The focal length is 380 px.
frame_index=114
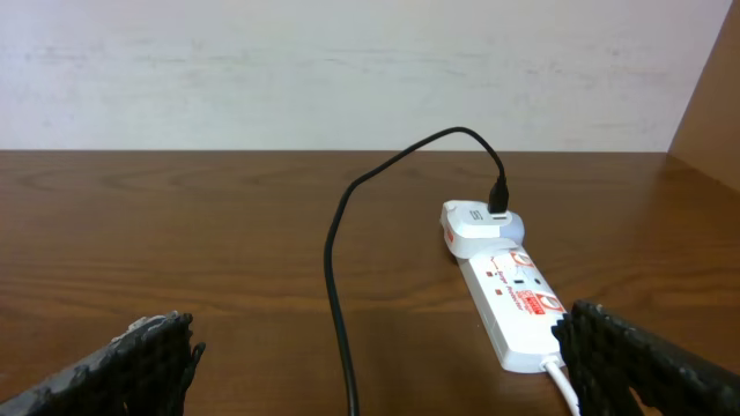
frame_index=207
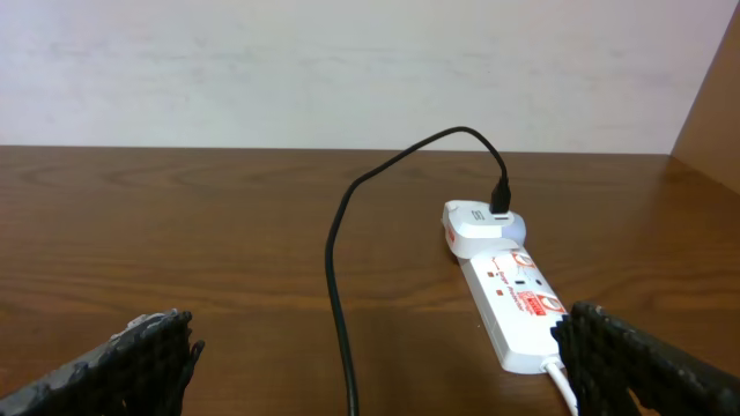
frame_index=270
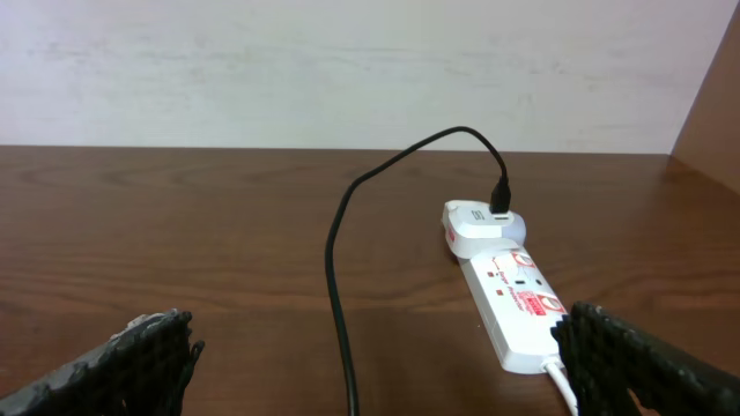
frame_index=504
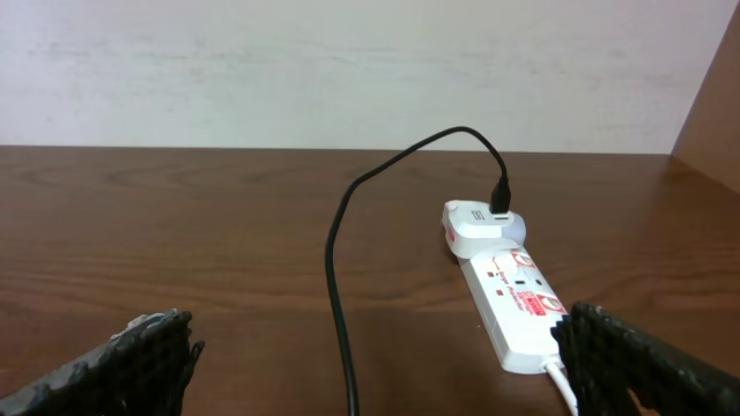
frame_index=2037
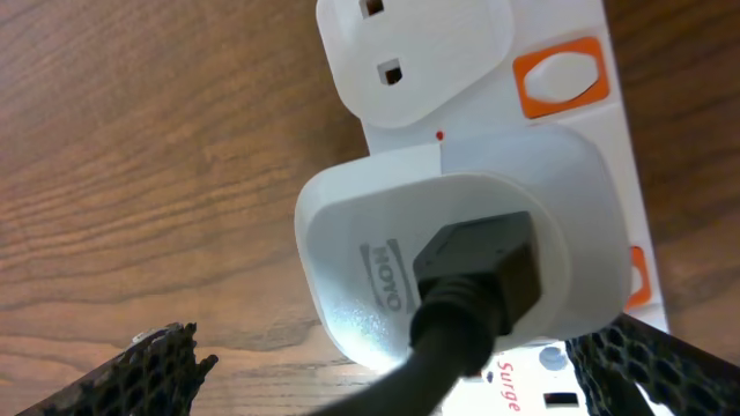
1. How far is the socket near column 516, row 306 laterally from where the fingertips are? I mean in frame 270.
right by 118 millimetres
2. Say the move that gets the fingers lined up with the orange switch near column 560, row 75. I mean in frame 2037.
right by 47 millimetres, up by 62 millimetres
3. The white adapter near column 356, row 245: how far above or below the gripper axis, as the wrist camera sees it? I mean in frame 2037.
up by 30 millimetres
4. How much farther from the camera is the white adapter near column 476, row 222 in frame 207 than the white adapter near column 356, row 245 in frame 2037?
263 millimetres
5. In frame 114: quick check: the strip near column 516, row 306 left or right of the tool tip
right
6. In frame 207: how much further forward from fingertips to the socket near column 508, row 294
181 millimetres
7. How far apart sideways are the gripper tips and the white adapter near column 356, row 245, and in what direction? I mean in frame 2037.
left by 2 millimetres
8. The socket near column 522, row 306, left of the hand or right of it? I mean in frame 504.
right
